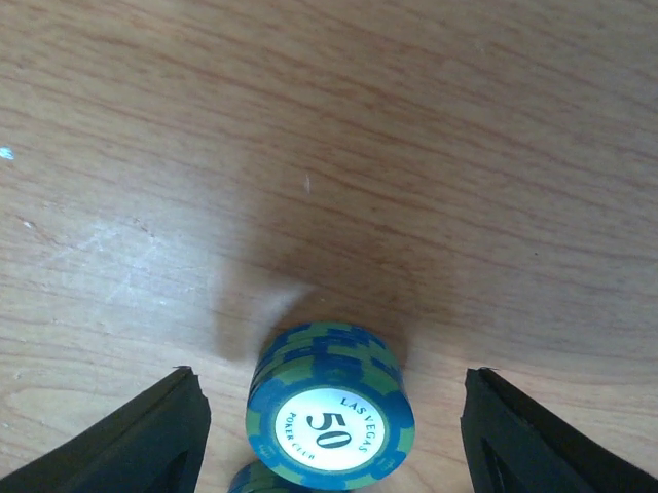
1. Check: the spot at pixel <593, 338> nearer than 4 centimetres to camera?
no
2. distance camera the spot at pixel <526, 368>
10.6 centimetres
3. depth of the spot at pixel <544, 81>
8.0 centimetres
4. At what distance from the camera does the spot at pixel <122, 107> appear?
8.5 centimetres
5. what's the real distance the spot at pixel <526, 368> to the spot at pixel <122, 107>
11.6 centimetres
